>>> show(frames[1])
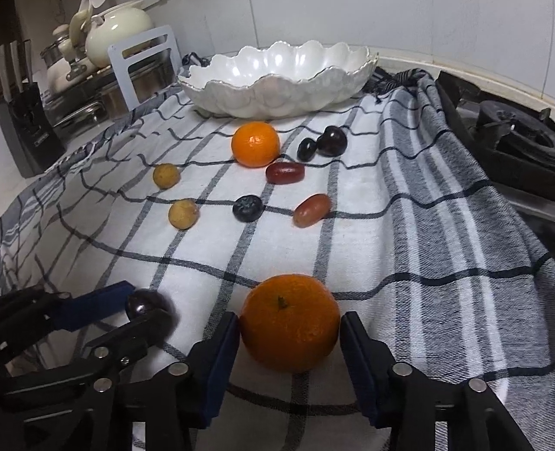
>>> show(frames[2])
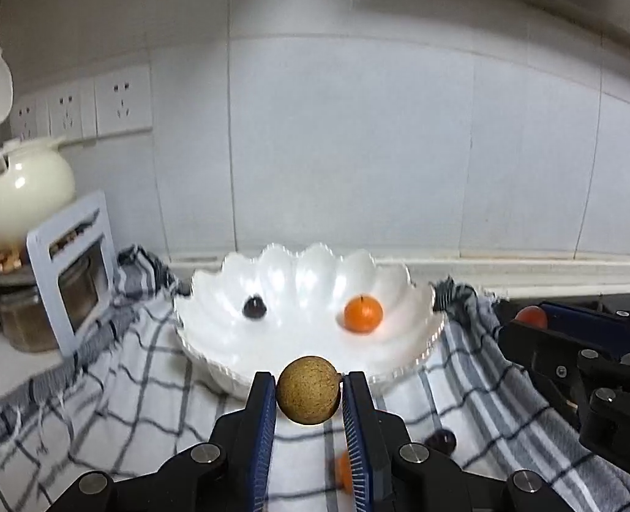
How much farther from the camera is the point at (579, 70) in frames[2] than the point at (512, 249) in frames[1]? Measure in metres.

0.326 m.

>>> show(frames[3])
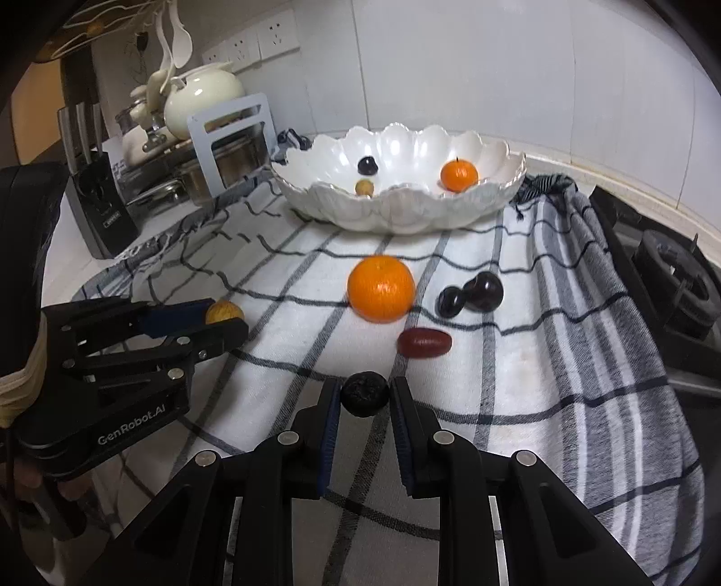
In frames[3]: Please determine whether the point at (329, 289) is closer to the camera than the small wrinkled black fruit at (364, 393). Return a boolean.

False

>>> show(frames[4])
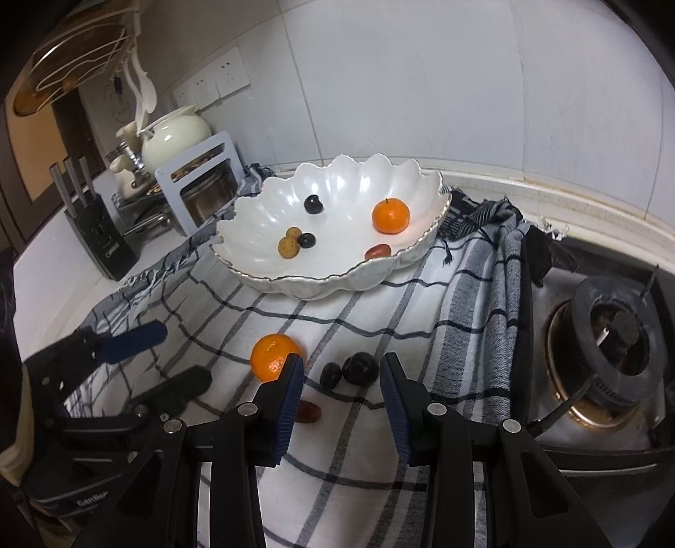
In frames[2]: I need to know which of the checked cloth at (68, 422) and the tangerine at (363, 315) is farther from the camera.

The tangerine.

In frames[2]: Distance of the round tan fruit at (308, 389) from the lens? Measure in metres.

0.111 m.

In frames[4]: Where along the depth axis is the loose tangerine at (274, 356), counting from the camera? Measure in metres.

0.193 m.

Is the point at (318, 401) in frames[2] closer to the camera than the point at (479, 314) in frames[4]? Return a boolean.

True

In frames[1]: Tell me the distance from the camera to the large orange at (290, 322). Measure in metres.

0.100 m.

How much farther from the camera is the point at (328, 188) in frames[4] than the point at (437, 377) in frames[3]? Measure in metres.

0.236 m.

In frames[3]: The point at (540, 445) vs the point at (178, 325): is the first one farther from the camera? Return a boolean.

False

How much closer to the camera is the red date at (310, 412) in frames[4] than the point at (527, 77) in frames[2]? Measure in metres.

0.276 m.

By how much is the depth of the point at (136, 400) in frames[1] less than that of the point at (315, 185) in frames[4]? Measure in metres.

0.329 m.

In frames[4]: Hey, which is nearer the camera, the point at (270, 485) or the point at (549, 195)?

The point at (270, 485).

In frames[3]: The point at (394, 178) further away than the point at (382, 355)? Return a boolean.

True

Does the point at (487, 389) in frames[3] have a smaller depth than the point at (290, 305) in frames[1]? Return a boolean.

False

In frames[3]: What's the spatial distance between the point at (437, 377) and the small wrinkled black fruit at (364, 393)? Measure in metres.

0.057 m.

